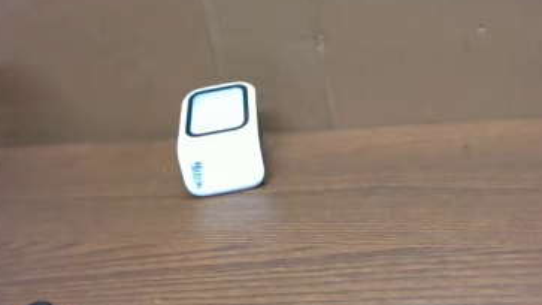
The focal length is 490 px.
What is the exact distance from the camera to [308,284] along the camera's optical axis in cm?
38.1

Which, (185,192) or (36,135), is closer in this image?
(185,192)

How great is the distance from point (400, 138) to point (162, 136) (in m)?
0.362

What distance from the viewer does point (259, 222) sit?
0.478m

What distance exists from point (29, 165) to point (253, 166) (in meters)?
0.405

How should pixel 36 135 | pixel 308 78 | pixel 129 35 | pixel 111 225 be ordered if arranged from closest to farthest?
pixel 111 225, pixel 308 78, pixel 129 35, pixel 36 135

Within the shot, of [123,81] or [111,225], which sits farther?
[123,81]

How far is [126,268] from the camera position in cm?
45.6

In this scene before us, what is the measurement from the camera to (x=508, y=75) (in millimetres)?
545

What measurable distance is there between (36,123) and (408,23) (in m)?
0.610

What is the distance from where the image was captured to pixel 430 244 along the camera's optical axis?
390mm

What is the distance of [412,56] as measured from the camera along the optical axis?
1.881ft

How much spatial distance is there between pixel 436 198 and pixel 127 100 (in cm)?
48.6

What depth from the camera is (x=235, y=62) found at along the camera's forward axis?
0.655 m

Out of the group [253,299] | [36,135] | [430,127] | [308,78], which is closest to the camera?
[253,299]

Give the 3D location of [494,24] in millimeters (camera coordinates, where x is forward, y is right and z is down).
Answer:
(527, 256, -146)

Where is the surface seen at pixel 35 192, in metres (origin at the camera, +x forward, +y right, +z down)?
(0.656, -0.301, 0.051)

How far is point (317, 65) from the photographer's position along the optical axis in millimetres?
618

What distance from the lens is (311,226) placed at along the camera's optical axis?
453mm

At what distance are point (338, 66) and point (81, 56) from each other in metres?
0.382

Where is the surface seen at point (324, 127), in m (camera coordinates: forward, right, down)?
(0.655, 0.075, -0.034)

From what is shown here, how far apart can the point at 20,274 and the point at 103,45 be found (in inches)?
13.86

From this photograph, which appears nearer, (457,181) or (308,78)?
(457,181)
